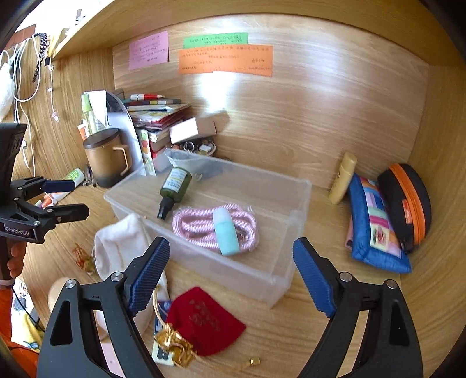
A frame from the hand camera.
In terms of actual size, which is smaller: the mint tube or the dark green spray bottle? The mint tube.
where is the red velvet pouch located at (204,323) relative to the dark green spray bottle located at (175,189) in camera left/right, up/down, forward/back terms? 6.2 cm to the right / 13.6 cm down / 13.6 cm back.
Which way does the mint tube need to move relative to the camera to reach the red velvet pouch, farther or closer? Closer.
